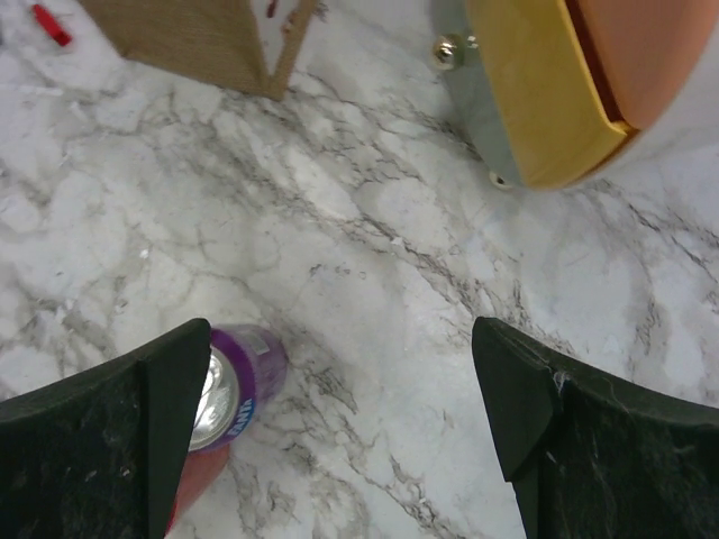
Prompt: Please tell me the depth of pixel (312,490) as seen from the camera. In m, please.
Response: Its depth is about 0.320 m.

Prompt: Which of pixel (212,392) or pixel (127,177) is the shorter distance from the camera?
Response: Closer: pixel (212,392)

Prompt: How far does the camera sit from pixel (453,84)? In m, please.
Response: Roughly 0.305 m from the viewpoint.

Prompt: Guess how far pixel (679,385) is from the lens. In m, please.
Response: Pixel (679,385) sits about 0.326 m away.

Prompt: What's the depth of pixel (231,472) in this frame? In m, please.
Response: It's about 0.322 m away.

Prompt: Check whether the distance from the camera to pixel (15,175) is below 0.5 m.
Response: Yes

